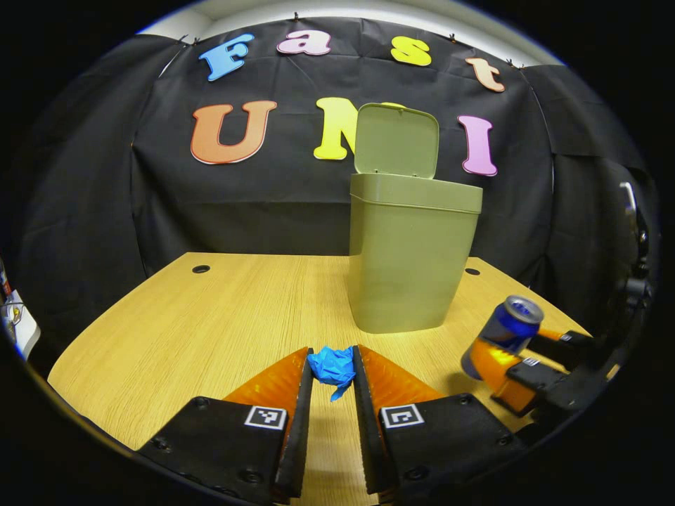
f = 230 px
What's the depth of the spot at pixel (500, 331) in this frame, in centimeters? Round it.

In camera coordinates, the spot at pixel (500, 331) has a depth of 15 cm.

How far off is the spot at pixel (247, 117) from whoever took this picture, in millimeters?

Seen from the camera, the spot at pixel (247, 117) lies at a depth of 628 mm.

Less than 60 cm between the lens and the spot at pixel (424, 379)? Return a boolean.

True

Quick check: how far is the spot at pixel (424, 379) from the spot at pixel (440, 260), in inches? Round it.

The actual distance between the spot at pixel (424, 379) and the spot at pixel (440, 260) is close to 8 in.

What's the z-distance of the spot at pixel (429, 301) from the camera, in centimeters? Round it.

The camera is separated from the spot at pixel (429, 301) by 35 cm.

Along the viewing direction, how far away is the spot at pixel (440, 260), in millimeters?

Looking through the camera, the spot at pixel (440, 260) is about 318 mm away.

